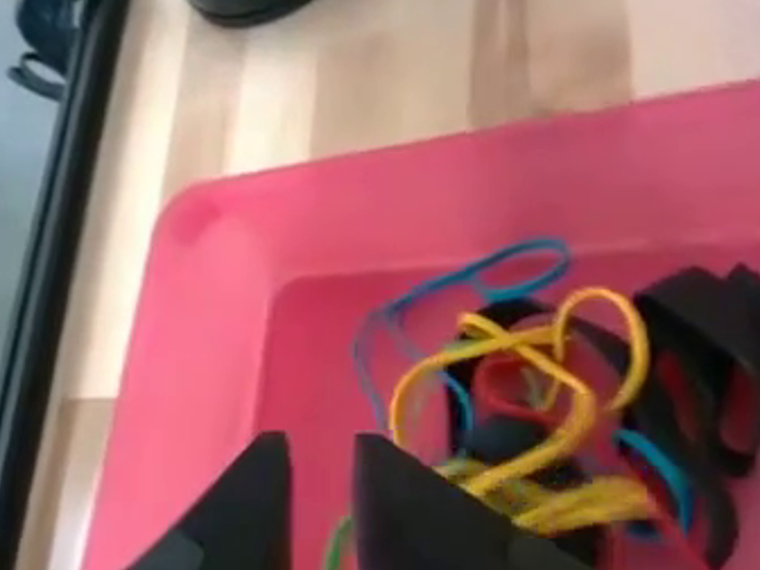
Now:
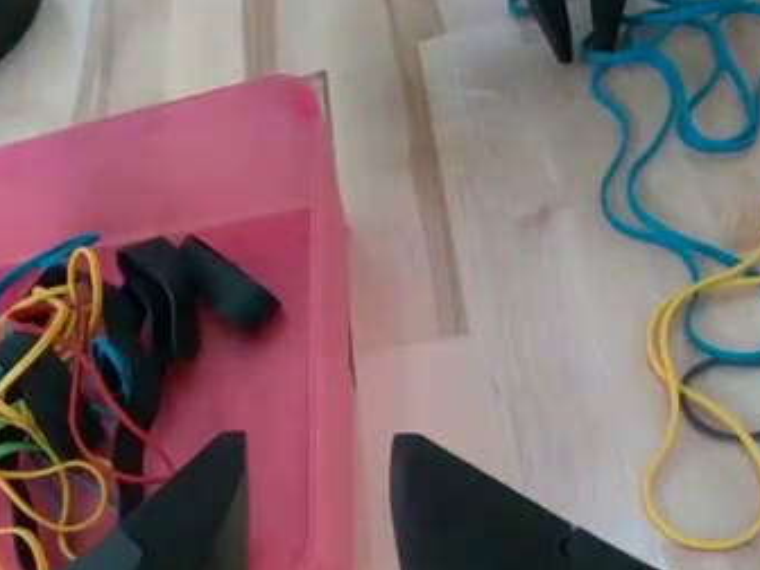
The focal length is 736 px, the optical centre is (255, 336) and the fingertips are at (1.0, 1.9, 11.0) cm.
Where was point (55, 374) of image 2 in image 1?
[566, 481]
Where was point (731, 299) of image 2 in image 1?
out of view
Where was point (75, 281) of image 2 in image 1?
[566, 333]
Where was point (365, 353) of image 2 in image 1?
out of view
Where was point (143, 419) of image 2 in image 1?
[710, 555]
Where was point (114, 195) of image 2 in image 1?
[582, 198]
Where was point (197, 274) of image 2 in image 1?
out of view
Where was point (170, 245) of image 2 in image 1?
[713, 279]
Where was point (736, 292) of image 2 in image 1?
out of view
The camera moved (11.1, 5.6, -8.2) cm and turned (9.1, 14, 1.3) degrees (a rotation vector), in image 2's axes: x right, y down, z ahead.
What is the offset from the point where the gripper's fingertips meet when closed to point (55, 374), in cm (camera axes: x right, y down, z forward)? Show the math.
Same point in image 1: (566, 481)
Lens distortion: small
Corrected for the turn = (566, 481) rotated by (-9.1, -14, -1.3) degrees = (383, 588)
Parallax in x = 383 − 55 = 328 px
Pixels from centre = 383 − 255 = 128 px
Depth = (focal length × move right − pixels from centre × move ahead) ÷ parallax = (736 × 11.1 − 128 × (-8.2)) ÷ 328 = (8169.6 − (-1049.6)) ÷ 328 = 9219.2 ÷ 328 = 28.1 cm
Right of the camera = (x − centre x) × depth ÷ focal length = (55 − 255) × 28.1 ÷ 736 = -7.6 cm
Down from the camera = (y − centre y) × depth ÷ focal length = (374 − 336) × 28.1 ÷ 736 = 1.5 cm
From the fingertips = (right, down, depth) − fingertips = (-7.6, 1.5, 28.1) − (1.0, 1.9, 11.0) = (-8.6, -0.4, 17.1) cm
Between the fingers? no
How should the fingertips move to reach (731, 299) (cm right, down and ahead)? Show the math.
Same point in image 1: out of view, so can't triangulate
Depth by eye ≈ 23.8 cm
Right of the camera ≈ 15.6 cm
Down from the camera ≈ -1.2 cm
From the fingertips = (right, down, depth) − fingertips = (15.6, -1.2, 23.8) − (1.0, 1.9, 11.0) = (14.6, -3.1, 12.8) cm
Between the fingers? no
